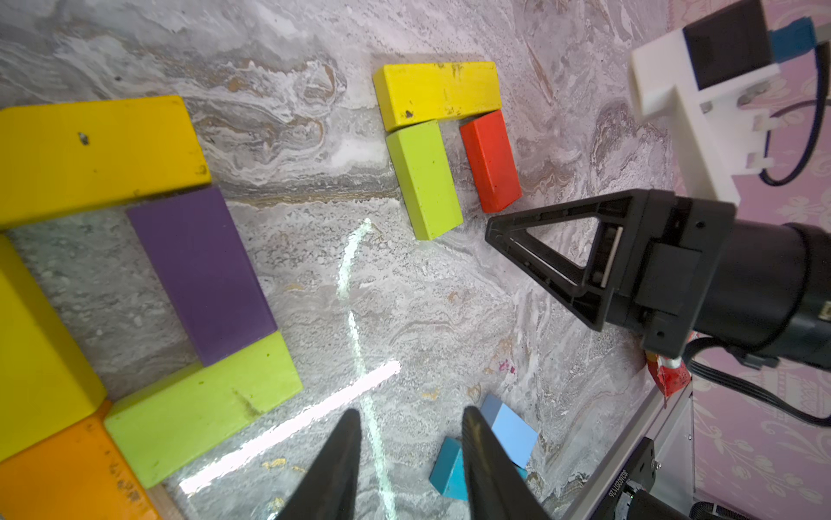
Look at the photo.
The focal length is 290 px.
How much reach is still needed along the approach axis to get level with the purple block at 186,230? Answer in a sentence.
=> Looking down the gripper's axis, the fingertips are behind the purple block at 186,230 by 1.5 inches.
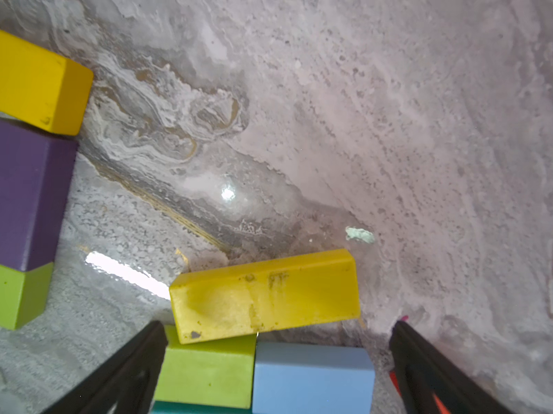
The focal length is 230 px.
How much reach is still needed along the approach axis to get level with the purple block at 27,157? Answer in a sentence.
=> Looking down the gripper's axis, the fingertips are behind the purple block at 27,157 by 1.3 inches.
